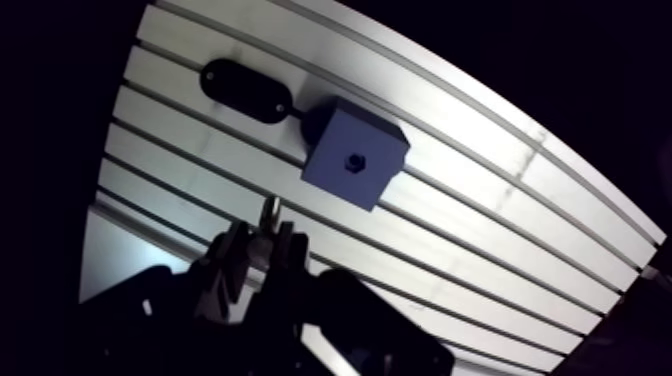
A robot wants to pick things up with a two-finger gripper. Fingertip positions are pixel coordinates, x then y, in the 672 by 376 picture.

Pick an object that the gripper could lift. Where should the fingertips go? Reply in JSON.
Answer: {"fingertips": [[234, 117], [258, 60]]}

